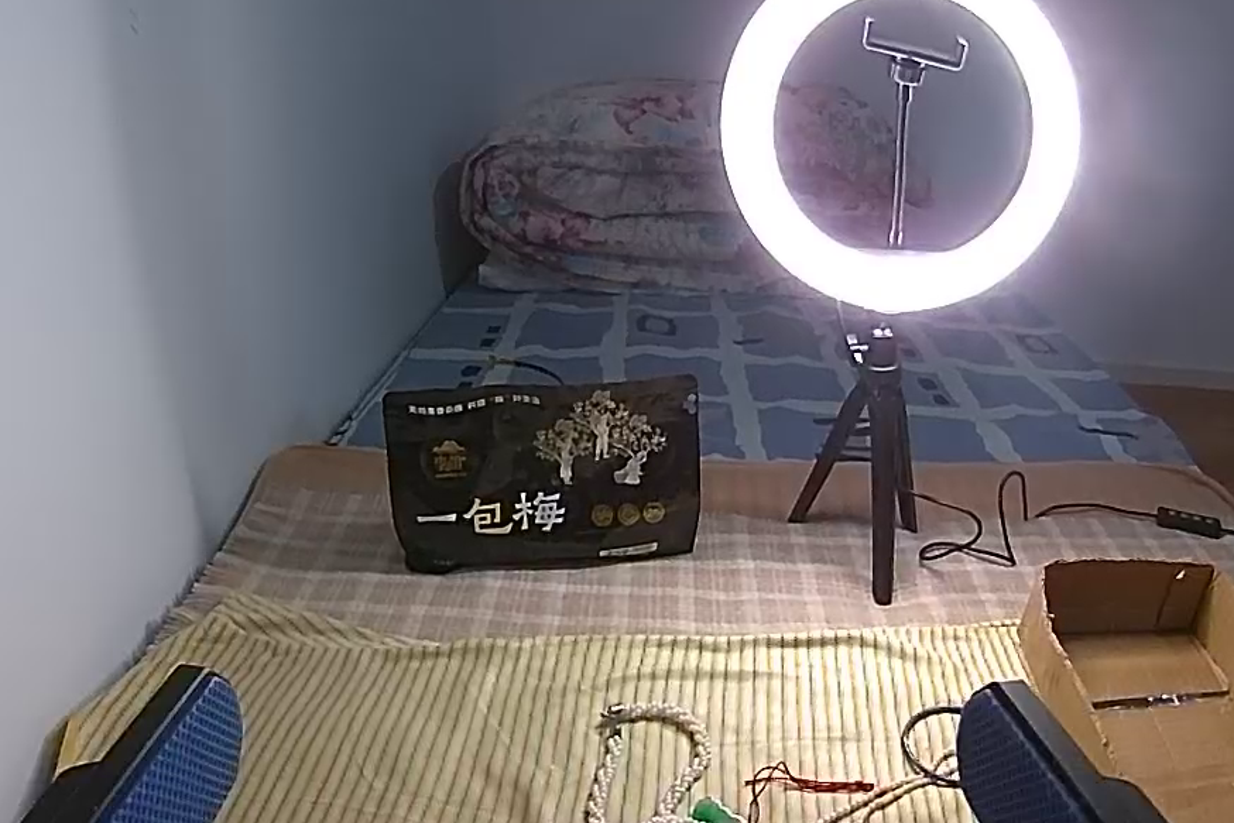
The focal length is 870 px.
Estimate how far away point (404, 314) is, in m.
1.215
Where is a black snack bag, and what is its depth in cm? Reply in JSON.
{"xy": [504, 475], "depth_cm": 65.3}
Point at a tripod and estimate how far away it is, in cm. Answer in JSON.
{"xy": [873, 398], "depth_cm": 63.0}
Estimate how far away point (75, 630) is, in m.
0.496
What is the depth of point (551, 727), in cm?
51.6
